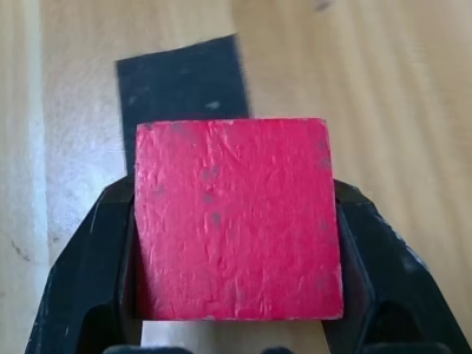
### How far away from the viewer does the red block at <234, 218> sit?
about 100 mm

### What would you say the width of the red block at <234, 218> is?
about 43 mm

